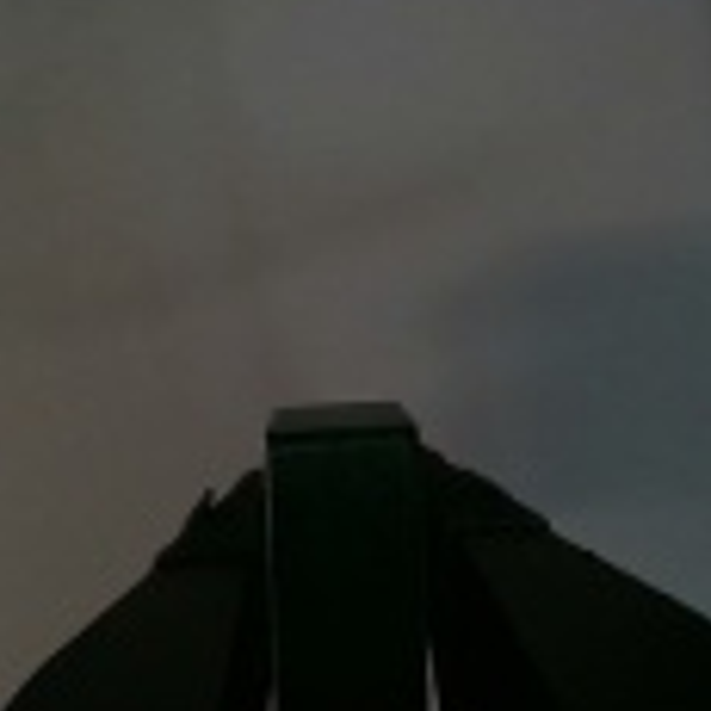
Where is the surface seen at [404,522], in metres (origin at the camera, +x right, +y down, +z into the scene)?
(0.005, 0.014, 0.109)

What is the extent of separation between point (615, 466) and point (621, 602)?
0.13 meters

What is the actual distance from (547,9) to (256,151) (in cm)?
6.8

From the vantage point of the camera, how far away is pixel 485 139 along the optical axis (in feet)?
0.72

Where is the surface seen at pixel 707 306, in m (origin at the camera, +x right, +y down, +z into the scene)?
(0.077, -0.008, 0.218)

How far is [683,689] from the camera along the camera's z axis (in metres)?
0.08

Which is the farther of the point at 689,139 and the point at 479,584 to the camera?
the point at 689,139

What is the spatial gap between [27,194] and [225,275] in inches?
1.91

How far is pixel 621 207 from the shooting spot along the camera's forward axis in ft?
0.72

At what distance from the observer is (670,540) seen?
0.22 metres

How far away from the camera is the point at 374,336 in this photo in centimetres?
22.1

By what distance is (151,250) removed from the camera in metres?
0.22

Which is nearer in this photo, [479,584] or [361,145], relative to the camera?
[479,584]

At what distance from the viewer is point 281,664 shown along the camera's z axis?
0.347 feet

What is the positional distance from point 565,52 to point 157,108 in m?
0.09

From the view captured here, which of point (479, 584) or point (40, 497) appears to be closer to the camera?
point (479, 584)

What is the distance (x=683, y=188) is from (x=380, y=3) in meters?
0.07

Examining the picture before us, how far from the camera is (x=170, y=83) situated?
220 mm

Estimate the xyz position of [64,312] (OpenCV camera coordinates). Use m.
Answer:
(-0.068, -0.008, 0.222)

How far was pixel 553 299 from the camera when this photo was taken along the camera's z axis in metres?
0.22

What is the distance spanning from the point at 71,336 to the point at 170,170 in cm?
3.7
